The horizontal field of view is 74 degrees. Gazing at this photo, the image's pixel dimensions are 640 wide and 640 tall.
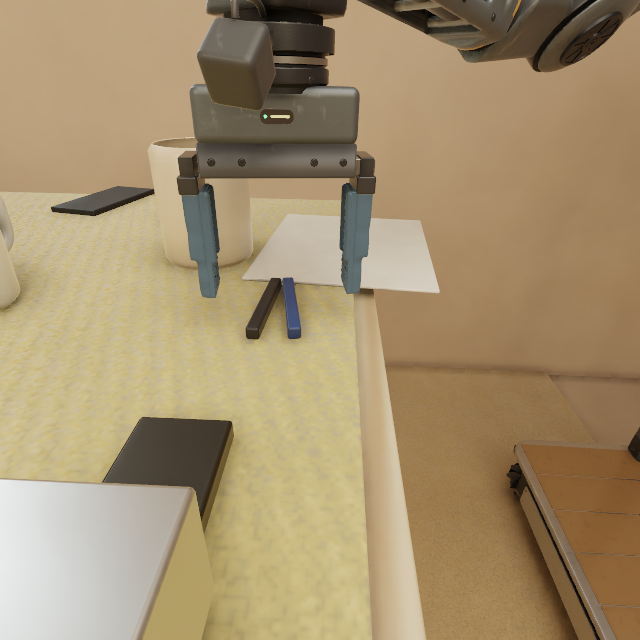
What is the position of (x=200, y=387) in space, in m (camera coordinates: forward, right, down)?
(0.254, -0.072, 0.041)

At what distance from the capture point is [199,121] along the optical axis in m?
0.237

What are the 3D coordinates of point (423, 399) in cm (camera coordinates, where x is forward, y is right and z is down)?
(136.8, 33.6, 25.8)

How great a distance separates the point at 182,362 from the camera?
0.276 m

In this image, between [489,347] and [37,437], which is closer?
[37,437]

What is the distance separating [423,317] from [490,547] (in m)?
0.711

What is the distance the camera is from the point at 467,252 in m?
1.306

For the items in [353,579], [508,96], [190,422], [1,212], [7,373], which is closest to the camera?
[353,579]

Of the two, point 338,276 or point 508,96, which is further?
point 508,96

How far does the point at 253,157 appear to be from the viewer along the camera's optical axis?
25.0 cm

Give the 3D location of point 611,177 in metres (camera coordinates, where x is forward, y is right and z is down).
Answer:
(1.180, 0.816, -0.399)

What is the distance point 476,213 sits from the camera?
4.088ft

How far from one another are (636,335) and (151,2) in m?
1.741

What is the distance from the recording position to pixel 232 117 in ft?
0.779

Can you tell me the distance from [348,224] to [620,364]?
159.8 cm

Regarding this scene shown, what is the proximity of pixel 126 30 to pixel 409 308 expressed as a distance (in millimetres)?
1104

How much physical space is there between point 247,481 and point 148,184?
1249 millimetres

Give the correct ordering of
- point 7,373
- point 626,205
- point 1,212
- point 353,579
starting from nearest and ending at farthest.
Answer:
point 353,579 → point 7,373 → point 1,212 → point 626,205

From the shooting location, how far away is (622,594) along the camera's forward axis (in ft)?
2.356

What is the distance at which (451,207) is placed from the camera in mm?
1241

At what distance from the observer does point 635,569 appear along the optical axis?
0.757 metres

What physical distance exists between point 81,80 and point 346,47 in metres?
0.706

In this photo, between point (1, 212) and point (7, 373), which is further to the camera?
point (1, 212)
